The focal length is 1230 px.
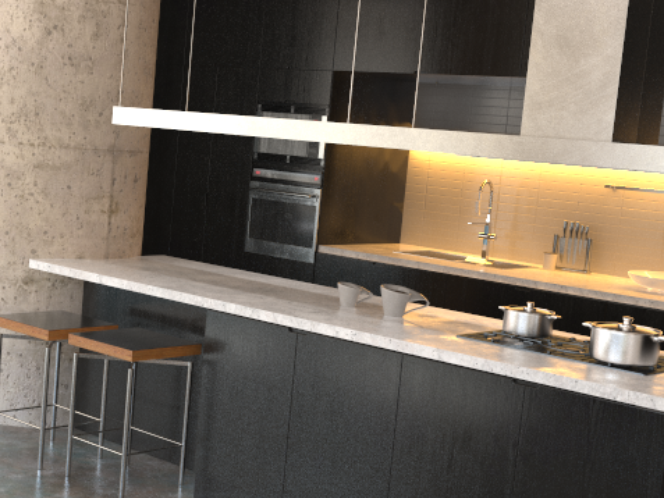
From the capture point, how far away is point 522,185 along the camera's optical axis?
8.91 meters

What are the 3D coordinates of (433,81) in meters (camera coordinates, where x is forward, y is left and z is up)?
(9.11, -0.72, 1.21)

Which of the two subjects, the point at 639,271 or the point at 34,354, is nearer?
the point at 34,354

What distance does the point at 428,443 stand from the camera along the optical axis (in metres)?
4.90

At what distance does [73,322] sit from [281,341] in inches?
51.5

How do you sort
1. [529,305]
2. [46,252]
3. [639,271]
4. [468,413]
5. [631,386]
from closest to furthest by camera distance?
1. [631,386]
2. [468,413]
3. [529,305]
4. [46,252]
5. [639,271]

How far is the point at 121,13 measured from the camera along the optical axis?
661 centimetres

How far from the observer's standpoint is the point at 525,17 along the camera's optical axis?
7.73 metres

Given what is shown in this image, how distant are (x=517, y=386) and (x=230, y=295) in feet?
5.37

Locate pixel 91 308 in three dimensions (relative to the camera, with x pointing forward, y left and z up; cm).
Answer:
(663, 131, -32)

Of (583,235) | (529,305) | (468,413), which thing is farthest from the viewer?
(583,235)

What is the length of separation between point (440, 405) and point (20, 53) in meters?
3.11

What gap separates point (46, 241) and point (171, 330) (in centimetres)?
91

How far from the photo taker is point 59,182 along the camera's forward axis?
6539 millimetres

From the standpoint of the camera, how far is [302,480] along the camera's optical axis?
5.29 m

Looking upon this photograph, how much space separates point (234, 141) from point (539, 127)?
4.59 metres

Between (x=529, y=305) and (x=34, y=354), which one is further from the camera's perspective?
(x=34, y=354)

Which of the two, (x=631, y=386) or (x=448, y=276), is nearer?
(x=631, y=386)

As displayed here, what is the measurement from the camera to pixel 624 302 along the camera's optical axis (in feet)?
24.3

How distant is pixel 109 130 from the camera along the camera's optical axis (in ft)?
21.8

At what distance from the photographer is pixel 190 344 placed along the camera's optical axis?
5803mm

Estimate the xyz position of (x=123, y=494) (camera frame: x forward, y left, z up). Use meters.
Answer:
(5.59, 0.96, -1.13)

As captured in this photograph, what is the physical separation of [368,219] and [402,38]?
150 centimetres
